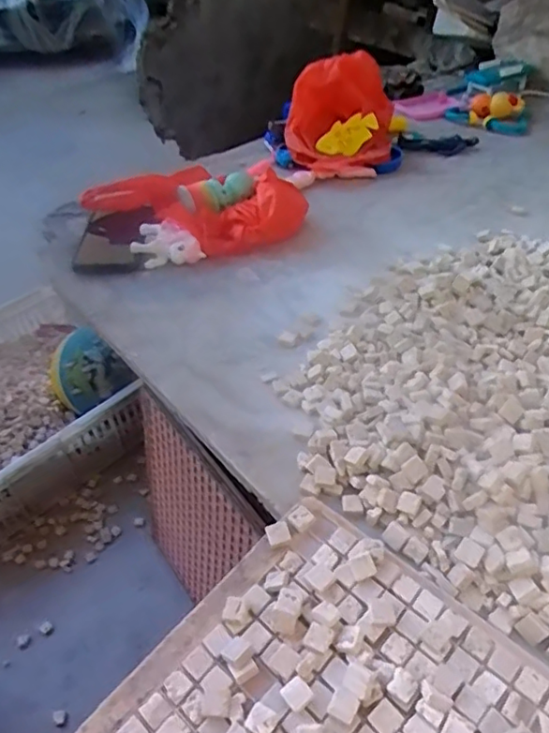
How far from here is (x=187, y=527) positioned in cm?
83.6

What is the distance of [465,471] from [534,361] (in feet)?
0.521

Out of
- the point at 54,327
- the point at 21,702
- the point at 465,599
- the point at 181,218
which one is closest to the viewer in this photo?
the point at 465,599

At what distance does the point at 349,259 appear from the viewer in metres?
0.681

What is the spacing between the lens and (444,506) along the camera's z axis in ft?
1.392

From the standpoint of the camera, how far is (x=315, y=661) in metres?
0.360

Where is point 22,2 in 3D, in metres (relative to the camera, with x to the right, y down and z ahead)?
(-0.559, -0.806, 1.295)

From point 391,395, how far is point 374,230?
0.294 metres

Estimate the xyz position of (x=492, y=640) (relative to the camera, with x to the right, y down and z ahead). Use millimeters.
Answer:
(135, 169, 362)

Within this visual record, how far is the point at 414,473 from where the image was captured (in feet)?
1.432

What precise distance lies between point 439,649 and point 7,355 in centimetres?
102.8

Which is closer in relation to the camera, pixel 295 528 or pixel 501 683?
pixel 501 683

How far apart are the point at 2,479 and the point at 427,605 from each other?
745mm

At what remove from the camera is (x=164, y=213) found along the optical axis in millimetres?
741

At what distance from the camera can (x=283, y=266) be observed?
2.267 feet

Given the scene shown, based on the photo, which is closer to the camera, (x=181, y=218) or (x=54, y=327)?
(x=181, y=218)

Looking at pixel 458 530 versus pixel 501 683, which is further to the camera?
pixel 458 530

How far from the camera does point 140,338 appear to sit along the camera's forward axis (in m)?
0.613

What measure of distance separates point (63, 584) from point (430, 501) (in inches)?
28.93

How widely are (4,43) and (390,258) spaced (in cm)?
125.8

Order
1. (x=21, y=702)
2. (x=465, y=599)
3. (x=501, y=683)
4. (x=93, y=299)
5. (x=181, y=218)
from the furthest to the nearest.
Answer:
1. (x=21, y=702)
2. (x=181, y=218)
3. (x=93, y=299)
4. (x=465, y=599)
5. (x=501, y=683)

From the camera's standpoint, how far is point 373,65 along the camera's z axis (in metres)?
0.850

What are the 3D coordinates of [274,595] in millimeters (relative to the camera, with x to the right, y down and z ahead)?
(0, 156, 398)
